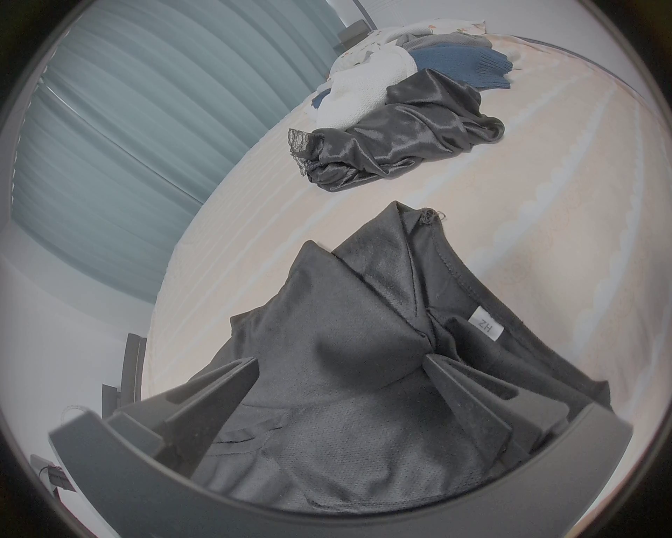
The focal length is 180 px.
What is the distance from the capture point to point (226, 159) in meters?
1.10

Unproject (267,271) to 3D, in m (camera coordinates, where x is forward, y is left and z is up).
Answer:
(0.221, 0.086, -0.003)

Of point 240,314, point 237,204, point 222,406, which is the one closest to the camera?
point 222,406

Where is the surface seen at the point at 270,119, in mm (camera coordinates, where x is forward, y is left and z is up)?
(1025, 464, 1073)

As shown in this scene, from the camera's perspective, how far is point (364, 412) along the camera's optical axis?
9.5 centimetres

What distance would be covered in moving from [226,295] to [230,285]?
0.059ft

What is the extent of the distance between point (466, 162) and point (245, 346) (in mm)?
278

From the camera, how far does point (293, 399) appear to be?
4.75 inches

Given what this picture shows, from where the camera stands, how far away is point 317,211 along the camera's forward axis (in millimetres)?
215

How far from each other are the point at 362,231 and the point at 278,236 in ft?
0.46

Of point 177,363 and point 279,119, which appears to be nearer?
point 177,363

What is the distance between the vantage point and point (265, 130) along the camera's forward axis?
3.502ft

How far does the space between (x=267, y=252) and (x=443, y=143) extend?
23.8cm

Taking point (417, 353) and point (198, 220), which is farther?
point (198, 220)

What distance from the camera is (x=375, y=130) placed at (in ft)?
0.53

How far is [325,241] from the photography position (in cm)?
18.4

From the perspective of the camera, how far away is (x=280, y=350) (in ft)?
0.48

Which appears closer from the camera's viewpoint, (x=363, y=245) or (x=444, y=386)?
(x=444, y=386)

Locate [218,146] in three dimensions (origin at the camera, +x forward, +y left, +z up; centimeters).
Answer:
(100.0, 83.3, 87.7)

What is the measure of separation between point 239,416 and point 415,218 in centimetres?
25.0

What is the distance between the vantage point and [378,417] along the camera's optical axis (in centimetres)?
9.0

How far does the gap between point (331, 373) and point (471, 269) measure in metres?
0.12

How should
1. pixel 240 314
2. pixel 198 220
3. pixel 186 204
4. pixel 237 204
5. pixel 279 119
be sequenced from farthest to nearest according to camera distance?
1. pixel 186 204
2. pixel 279 119
3. pixel 198 220
4. pixel 237 204
5. pixel 240 314
